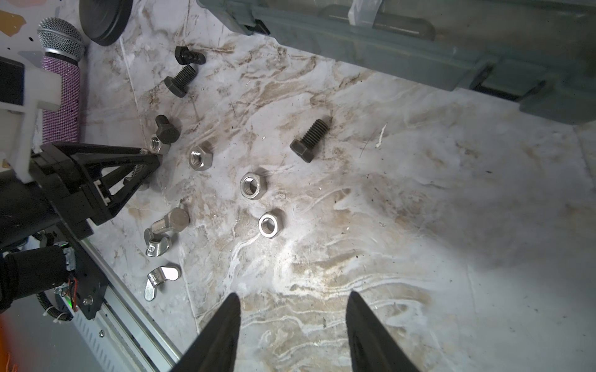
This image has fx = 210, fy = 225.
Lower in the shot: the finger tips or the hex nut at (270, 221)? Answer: the finger tips
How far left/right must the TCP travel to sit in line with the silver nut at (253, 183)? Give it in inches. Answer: left 1.7
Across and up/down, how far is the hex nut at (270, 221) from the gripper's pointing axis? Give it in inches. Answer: left 1.0 and down 1.4
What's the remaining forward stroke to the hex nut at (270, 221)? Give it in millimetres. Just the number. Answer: 108
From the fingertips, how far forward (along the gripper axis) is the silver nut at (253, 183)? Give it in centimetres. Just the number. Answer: 13.2
